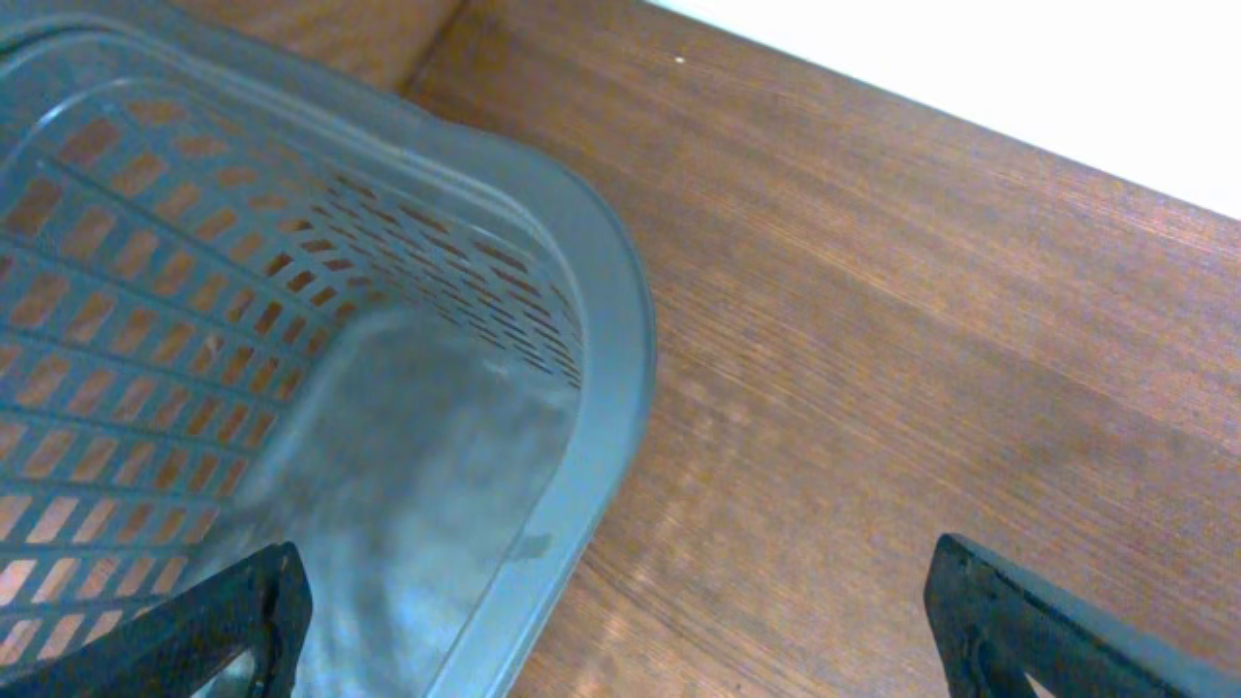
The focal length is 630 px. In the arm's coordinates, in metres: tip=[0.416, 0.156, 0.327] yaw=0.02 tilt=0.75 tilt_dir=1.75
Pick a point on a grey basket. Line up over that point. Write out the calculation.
Grey basket: at (268, 231)
Spot straight below the gripper: (700, 545)
Gap right in the picture ~ -0.244 m
Gap up in the picture ~ 0.177 m
Picture right, in the arm's axes = (cos(yaw), sin(yaw)) = (cos(0.02), sin(0.02)) = (1.000, 0.020)
Picture up, in the arm's axes = (-sin(yaw), cos(yaw)) = (-0.020, 1.000)
Move = gap right * picture right + gap up * picture up = -0.244 * (1.000, 0.020) + 0.177 * (-0.020, 1.000) = (-0.248, 0.172) m
Target = tip + move = (0.416, 0.156) + (-0.248, 0.172) = (0.168, 0.328) m
Distance to move = sqrt((-0.248)**2 + 0.172**2) = 0.302 m
Already lined up (within 0.02 m)? 0.302 >= 0.02, so no
